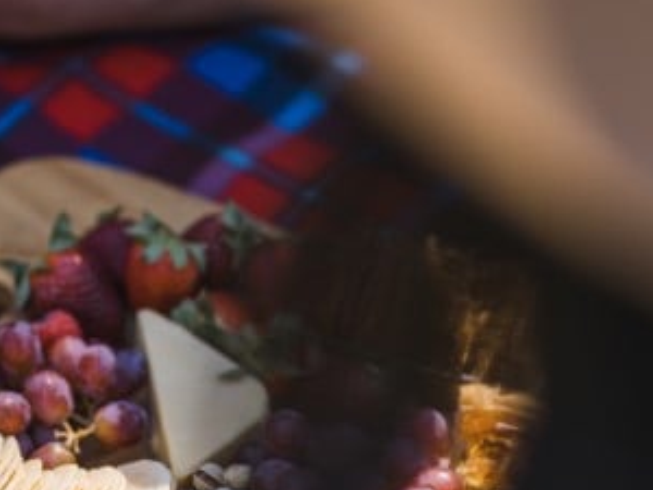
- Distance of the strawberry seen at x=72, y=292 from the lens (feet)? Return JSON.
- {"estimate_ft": 4.9}
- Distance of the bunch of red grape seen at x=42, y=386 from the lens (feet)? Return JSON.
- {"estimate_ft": 4.8}
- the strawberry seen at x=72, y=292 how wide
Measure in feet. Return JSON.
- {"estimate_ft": 0.1}
